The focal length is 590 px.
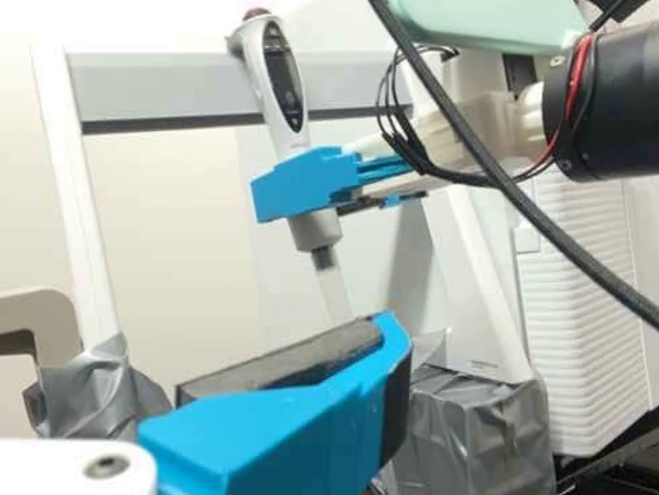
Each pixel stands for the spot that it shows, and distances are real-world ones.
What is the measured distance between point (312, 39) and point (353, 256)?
0.22 m

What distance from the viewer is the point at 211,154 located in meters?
0.72

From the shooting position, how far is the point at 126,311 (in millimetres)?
665

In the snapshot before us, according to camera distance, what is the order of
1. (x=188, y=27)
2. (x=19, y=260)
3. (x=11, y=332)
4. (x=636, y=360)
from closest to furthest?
1. (x=11, y=332)
2. (x=636, y=360)
3. (x=19, y=260)
4. (x=188, y=27)

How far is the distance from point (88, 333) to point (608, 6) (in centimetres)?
43.7

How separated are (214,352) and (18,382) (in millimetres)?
210

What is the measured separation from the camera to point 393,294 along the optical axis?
0.57 m

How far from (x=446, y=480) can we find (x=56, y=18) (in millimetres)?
593

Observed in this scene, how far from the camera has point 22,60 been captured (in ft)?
2.02

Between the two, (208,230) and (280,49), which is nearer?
(280,49)

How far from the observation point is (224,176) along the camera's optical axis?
72.7 centimetres

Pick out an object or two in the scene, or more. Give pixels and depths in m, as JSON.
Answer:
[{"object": "pipette", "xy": [280, 88], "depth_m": 0.407}]

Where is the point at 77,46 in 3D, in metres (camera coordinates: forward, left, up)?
(0.388, 0.165, 0.131)

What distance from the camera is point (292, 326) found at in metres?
0.69

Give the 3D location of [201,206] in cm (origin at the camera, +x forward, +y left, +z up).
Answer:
(71.2, 15.4, 5.0)

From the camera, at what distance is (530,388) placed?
44.4 cm

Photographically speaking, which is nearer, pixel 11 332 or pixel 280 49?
pixel 11 332

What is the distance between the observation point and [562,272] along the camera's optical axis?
463 mm
